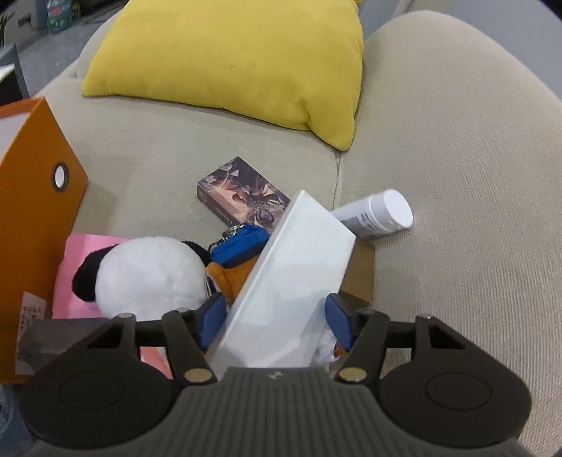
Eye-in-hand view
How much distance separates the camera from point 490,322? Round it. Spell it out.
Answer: Twelve centimetres.
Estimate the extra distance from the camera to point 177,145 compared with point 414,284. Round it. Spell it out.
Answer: Ten centimetres.
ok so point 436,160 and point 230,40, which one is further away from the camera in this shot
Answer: Point 230,40.
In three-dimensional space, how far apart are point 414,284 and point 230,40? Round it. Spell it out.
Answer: Thirty-four centimetres.
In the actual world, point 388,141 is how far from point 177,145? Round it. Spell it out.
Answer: Twenty-five centimetres.
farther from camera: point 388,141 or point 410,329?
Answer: Point 388,141.
